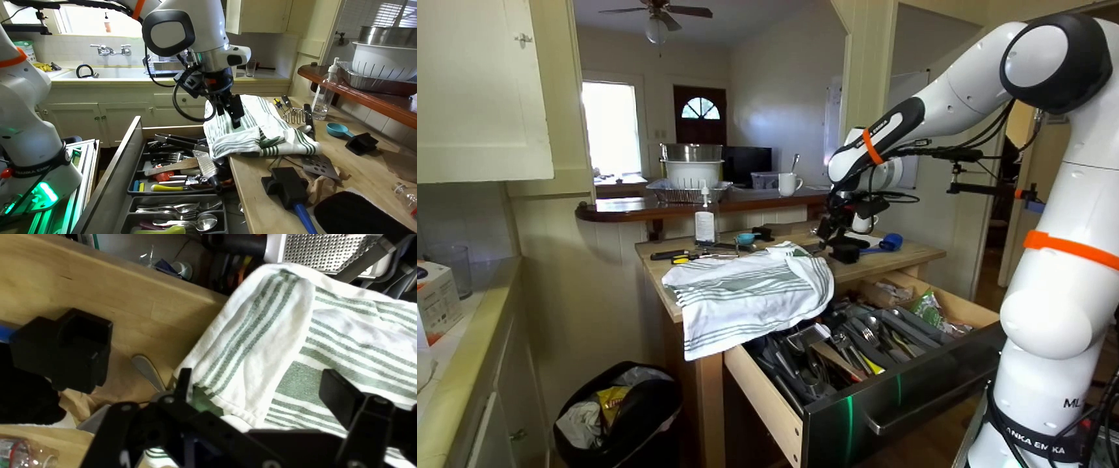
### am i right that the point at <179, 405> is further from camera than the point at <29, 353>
no

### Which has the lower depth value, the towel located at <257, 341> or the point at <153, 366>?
the towel located at <257, 341>

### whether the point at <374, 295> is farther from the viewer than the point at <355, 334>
yes

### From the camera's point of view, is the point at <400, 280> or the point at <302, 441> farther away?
the point at <400, 280>

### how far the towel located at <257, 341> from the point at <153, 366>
approximately 13.4 cm

